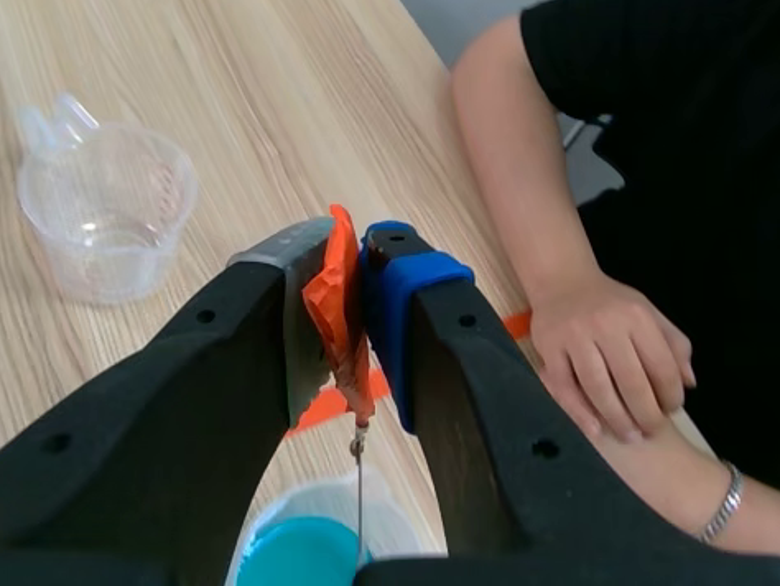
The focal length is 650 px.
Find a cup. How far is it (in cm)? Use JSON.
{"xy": [106, 191], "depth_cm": 43.0}
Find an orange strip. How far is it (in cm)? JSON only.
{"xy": [329, 410], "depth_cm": 42.3}
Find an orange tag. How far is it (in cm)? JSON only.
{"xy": [333, 292], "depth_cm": 10.7}
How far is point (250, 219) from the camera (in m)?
0.487
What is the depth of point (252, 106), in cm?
55.1
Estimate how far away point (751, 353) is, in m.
0.589
